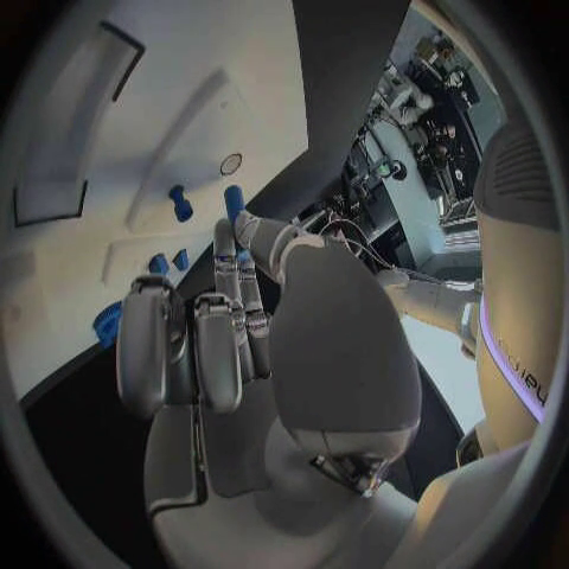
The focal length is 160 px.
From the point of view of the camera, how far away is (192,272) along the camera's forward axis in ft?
0.964

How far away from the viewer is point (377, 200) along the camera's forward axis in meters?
1.238

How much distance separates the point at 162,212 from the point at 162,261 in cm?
5.7

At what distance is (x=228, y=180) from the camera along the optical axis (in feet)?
0.467

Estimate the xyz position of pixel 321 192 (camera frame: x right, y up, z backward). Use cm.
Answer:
(14.4, 25.6, -51.8)

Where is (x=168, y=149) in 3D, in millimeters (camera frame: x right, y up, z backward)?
(-68, 65, -69)

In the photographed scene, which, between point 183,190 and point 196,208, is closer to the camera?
point 183,190

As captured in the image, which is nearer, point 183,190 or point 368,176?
point 183,190

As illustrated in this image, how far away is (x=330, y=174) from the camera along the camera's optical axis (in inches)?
15.63

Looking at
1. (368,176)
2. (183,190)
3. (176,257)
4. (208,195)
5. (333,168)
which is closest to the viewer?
(183,190)

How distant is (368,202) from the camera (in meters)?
1.258

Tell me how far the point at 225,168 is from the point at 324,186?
42.4 cm

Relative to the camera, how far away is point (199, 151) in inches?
3.45

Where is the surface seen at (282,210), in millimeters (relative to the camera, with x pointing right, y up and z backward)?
(5, 152, -399)

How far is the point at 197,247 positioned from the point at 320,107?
21.8cm

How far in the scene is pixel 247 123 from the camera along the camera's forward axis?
99 mm

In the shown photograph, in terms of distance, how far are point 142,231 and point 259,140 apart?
12.3cm

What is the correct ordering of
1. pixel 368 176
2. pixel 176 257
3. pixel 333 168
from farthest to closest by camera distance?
pixel 368 176 → pixel 333 168 → pixel 176 257

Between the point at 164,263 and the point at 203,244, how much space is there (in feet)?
0.278

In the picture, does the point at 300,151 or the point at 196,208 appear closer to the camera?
the point at 196,208

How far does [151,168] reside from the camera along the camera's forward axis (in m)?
0.070

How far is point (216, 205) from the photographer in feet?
0.546

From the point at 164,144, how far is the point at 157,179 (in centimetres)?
2.2
